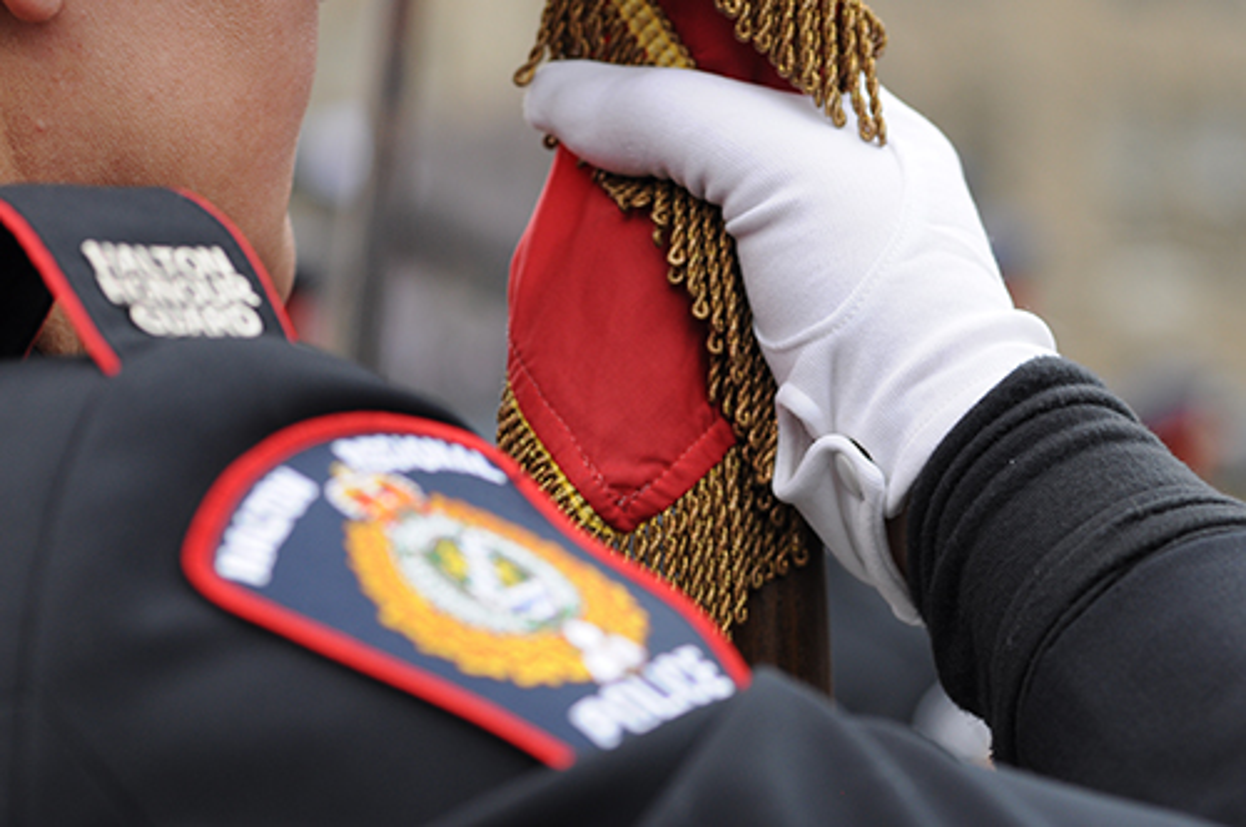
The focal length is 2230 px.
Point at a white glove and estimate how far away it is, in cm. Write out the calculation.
Location: (826, 277)
Edges: (681, 73), (915, 621)
Span in pixels = sqrt((915 - 681)**2 + (621 - 73)**2) = 596 px
True span ~ 15.9 cm
Depth = focal length * true span / span in pixels = 2230 * 15.9 / 596 = 59.5 cm
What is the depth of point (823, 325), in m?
0.59
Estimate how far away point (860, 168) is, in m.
0.60
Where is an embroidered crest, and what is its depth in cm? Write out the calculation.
Location: (454, 584)
Edges: (220, 484), (718, 698)
Span in pixels = sqrt((718 - 220)**2 + (698 - 484)**2) = 542 px
True span ~ 10.5 cm
Depth = focal length * true span / span in pixels = 2230 * 10.5 / 542 = 43.2 cm
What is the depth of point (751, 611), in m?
0.61
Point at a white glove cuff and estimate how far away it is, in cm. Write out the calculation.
Location: (843, 506)
Edges: (781, 392), (918, 623)
Span in pixels = sqrt((918 - 781)**2 + (623 - 392)**2) = 269 px
True span ~ 7.2 cm
Depth = focal length * true span / span in pixels = 2230 * 7.2 / 269 = 59.7 cm
